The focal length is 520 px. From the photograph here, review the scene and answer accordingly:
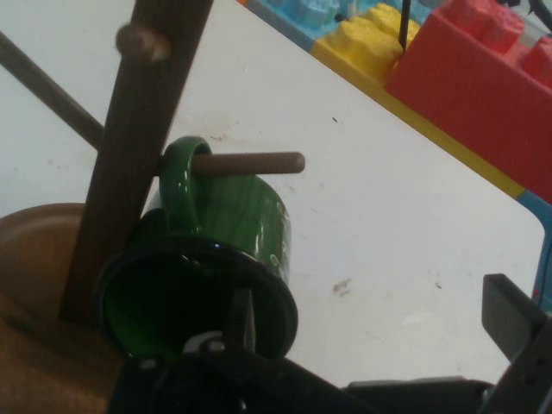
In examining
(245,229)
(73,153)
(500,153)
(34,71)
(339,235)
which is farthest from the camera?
(500,153)

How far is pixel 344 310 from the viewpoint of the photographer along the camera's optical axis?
401mm

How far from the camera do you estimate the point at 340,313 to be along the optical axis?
398 millimetres

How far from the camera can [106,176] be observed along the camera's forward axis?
21.9cm

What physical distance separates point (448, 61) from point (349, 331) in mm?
591

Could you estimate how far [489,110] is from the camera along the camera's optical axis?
843 millimetres

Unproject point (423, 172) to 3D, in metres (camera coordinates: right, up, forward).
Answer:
(0.165, 0.038, 0.587)

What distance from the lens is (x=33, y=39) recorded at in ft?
1.546

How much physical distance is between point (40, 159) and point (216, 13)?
1.115 feet

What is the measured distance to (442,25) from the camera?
81.4 centimetres

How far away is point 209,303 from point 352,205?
0.873 feet

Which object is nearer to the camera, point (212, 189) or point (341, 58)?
point (212, 189)

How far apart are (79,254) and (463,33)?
2.419 ft

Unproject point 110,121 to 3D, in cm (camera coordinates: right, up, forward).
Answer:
(-6.3, 3.3, 20.1)

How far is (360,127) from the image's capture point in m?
0.599

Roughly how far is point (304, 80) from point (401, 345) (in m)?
0.340

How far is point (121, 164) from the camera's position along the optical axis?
0.702 ft

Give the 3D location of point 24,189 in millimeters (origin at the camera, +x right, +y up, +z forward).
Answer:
(-172, 12, 360)

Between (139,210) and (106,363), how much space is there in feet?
0.331

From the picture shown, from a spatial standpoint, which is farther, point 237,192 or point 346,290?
point 346,290

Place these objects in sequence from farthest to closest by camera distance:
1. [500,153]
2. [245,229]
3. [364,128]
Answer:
[500,153] > [364,128] > [245,229]

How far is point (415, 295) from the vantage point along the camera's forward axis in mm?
446
